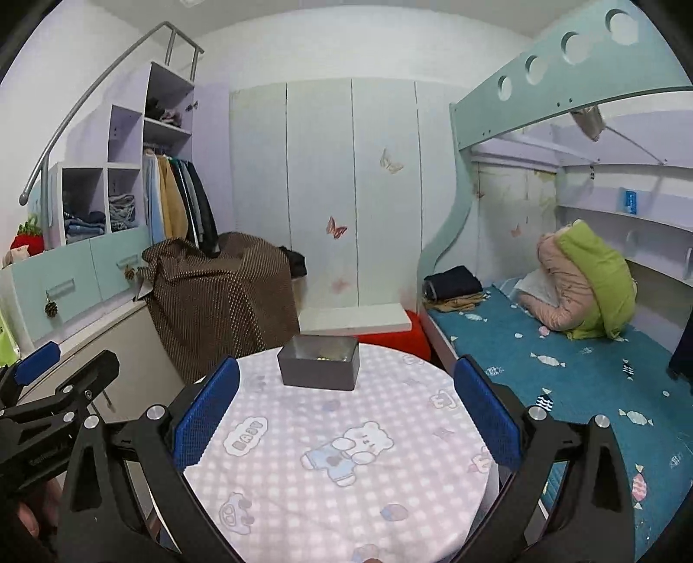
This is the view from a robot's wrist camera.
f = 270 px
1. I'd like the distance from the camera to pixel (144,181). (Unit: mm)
approx. 917 mm
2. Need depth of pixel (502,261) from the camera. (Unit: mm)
approx. 1604 mm
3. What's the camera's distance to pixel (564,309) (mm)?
approx. 957 mm
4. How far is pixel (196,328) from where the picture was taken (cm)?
approx. 91.4 cm
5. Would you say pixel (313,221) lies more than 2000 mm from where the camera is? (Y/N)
N
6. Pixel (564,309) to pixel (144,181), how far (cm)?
approx. 206.1 cm
